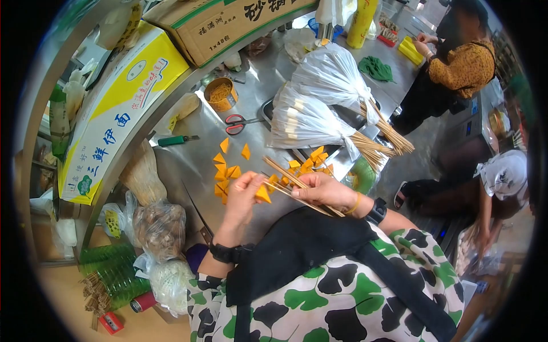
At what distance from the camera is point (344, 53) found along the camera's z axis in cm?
38.0

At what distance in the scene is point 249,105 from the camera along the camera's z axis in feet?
2.078

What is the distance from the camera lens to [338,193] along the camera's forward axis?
303 millimetres

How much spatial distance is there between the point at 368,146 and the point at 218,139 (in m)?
0.513

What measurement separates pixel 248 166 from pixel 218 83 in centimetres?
36.0

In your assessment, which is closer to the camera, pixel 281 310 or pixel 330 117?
pixel 281 310

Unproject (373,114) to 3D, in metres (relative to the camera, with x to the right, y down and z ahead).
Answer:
(0.281, -0.147, 0.417)

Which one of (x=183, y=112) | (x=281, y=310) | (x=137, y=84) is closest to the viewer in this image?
(x=281, y=310)

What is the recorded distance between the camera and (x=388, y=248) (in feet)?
0.597

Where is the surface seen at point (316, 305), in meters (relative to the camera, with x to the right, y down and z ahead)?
(0.049, 0.155, 0.146)

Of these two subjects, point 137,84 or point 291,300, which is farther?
point 137,84

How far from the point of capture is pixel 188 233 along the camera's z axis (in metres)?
0.605

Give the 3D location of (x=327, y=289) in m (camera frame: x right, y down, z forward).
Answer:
(0.064, 0.146, 0.162)

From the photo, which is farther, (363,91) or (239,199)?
(363,91)

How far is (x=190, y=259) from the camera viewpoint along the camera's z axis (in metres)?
0.504

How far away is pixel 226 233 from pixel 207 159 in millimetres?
368

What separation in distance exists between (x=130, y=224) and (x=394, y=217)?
839mm

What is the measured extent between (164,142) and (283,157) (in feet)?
1.622

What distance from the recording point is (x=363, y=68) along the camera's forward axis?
0.632 meters

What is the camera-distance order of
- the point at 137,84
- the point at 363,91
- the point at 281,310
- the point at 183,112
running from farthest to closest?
the point at 183,112, the point at 363,91, the point at 137,84, the point at 281,310

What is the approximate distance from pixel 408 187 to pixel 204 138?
1.625m

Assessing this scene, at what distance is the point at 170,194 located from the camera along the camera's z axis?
1.987 ft

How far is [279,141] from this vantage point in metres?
0.501
